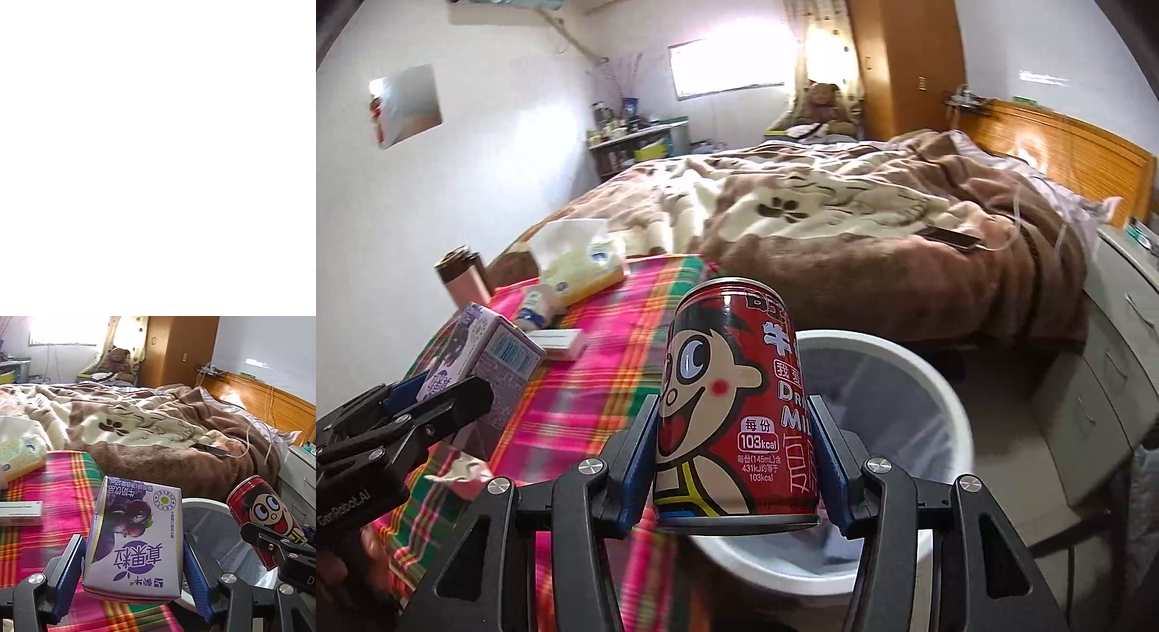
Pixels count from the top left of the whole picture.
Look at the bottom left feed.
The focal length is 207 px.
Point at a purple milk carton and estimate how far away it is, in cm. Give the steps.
Position in the image: (136, 538)
Endpoints: (88, 536), (183, 547)
Span in the image = √((183 - 88)² + (547 - 536)²) = 96 px
Actual span ≈ 5.1 cm
Depth = focal length · actual span / span in the image = 207 · 5.1 / 96 = 11.0 cm
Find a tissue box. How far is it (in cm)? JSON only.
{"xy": [15, 447], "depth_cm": 35.4}
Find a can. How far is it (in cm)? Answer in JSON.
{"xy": [260, 515], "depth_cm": 15.8}
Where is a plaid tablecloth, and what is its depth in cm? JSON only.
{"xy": [55, 504], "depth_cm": 32.7}
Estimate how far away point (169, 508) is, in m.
0.12
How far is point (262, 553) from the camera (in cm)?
15.4
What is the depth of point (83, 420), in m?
0.80
